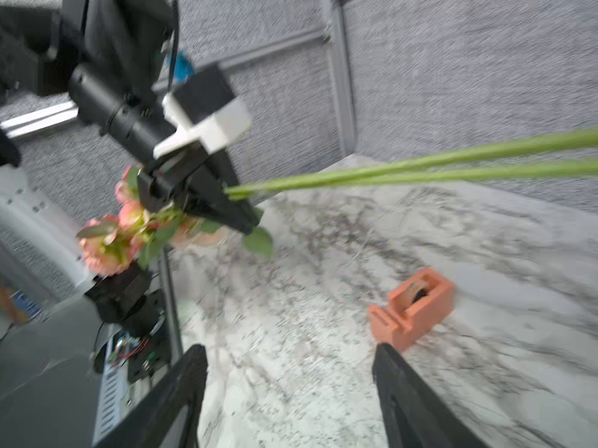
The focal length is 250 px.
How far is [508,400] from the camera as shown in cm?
29.0

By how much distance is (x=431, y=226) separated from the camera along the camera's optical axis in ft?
1.780

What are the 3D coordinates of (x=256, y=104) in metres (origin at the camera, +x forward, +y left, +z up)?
(0.784, 0.137, 0.356)

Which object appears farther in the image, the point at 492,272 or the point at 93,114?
the point at 492,272

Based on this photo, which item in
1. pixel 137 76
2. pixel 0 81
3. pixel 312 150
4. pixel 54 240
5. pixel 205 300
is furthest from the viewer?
pixel 312 150

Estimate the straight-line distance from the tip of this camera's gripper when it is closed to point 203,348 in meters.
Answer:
0.034

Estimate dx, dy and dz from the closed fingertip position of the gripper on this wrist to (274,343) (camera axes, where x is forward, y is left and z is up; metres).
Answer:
(0.316, 0.040, -0.133)

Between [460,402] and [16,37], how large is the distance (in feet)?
1.830

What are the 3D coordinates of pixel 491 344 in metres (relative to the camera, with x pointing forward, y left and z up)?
(0.339, -0.251, -0.146)

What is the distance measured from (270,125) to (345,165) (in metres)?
0.298

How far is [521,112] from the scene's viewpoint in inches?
19.59

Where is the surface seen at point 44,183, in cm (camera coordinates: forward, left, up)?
(59.2, 62.4, 9.3)

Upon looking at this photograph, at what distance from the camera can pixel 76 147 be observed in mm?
600

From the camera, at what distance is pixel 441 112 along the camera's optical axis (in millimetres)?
640

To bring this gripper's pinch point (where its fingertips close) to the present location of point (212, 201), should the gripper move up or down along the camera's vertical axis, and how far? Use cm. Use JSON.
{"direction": "up", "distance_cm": 6.8}

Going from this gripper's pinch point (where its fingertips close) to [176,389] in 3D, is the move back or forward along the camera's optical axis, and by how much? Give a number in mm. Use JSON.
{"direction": "back", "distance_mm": 24}

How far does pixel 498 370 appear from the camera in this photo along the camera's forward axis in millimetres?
314

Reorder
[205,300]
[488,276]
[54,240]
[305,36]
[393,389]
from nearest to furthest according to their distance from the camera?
[393,389] → [54,240] → [488,276] → [205,300] → [305,36]

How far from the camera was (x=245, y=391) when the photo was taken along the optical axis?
1.195 feet

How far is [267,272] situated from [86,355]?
0.385 meters

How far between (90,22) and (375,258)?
502mm

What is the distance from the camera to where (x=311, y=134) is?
0.924 meters

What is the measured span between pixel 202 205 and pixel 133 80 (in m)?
0.119

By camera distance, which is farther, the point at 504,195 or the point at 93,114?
the point at 504,195

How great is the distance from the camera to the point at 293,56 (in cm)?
79.3

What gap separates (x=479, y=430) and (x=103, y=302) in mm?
529

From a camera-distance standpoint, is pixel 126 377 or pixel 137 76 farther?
pixel 126 377
